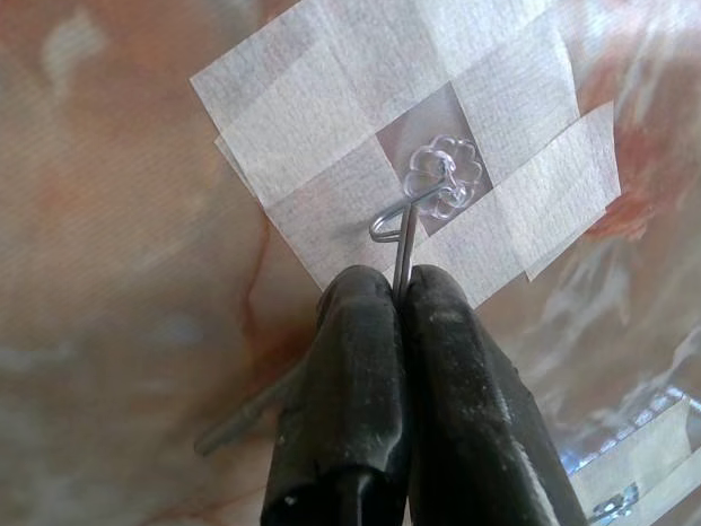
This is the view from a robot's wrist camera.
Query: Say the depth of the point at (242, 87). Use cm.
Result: 9.6cm
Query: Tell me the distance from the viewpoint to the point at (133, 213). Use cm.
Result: 9.8cm
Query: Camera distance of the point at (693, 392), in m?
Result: 0.201m
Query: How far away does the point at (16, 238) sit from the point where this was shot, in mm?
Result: 93mm
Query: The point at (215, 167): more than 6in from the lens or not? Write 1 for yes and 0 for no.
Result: 0
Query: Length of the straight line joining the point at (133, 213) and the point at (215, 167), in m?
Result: 0.020m
